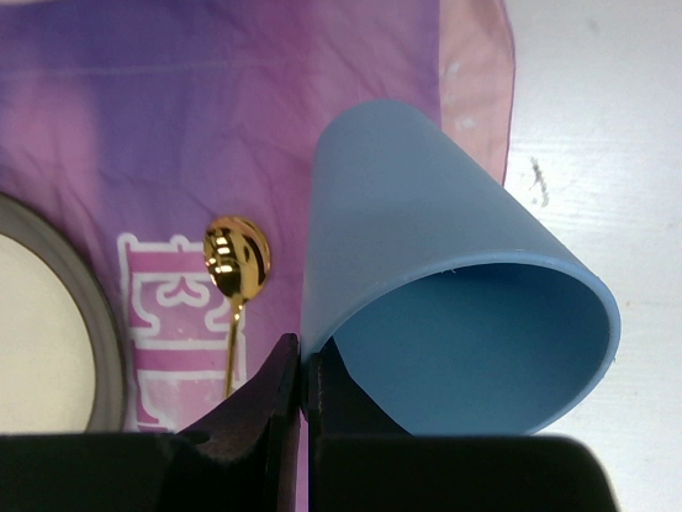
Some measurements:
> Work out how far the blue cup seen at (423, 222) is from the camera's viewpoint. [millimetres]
126
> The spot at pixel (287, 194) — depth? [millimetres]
279
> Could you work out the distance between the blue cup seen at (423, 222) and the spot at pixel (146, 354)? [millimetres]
226
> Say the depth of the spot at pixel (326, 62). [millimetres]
270
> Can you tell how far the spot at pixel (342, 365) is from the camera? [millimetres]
109
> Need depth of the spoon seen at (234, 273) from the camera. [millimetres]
267
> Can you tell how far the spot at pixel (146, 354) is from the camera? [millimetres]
290
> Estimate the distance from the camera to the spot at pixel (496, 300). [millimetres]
182
